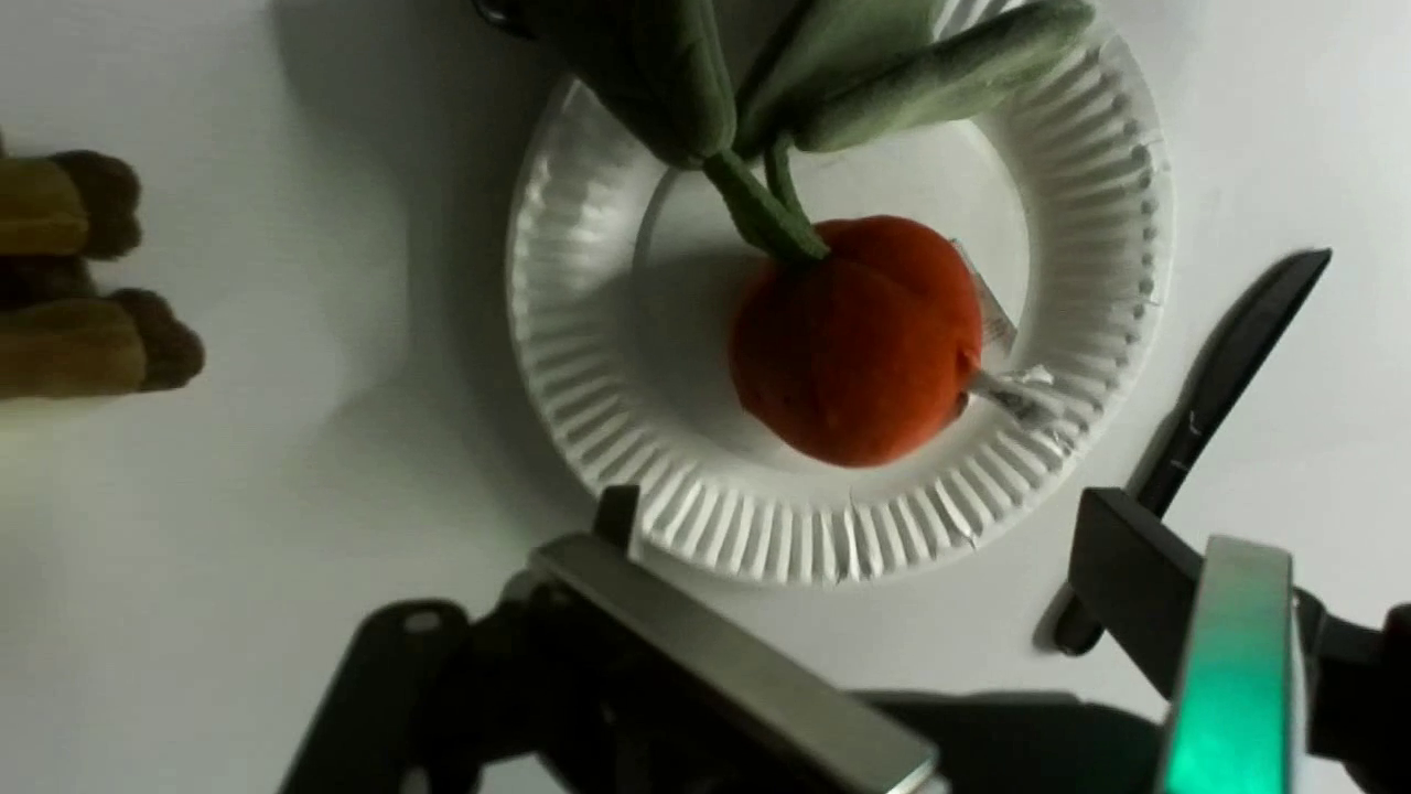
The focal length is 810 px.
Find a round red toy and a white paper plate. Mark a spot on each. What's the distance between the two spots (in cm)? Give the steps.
Round red toy: at (860, 341), depth ≈ 21.6 cm
White paper plate: at (793, 540), depth ≈ 30.8 cm
Difference in the image plane ≈ 7.0 cm
Depth difference = 30.8 - 21.6 = 9.2 cm
Straight-line distance = √(difference in the image plane² + depth difference²) = √(7.0² + 9.2²) = 11.6 cm
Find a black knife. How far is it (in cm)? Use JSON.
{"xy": [1225, 375], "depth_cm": 30.9}
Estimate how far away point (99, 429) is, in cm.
27.7
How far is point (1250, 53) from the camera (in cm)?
27.8
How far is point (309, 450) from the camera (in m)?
0.287
